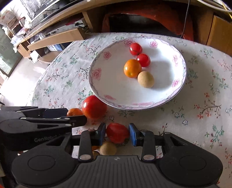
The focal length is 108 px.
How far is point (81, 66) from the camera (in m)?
0.273
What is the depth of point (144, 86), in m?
0.176
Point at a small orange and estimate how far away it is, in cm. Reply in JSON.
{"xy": [74, 112], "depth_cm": 18.1}
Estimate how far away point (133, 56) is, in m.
0.225
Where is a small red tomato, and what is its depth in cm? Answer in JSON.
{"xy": [117, 133], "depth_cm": 12.9}
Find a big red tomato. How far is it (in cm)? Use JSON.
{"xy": [94, 107], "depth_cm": 16.6}
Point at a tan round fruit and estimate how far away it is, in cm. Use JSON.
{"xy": [146, 79], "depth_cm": 16.9}
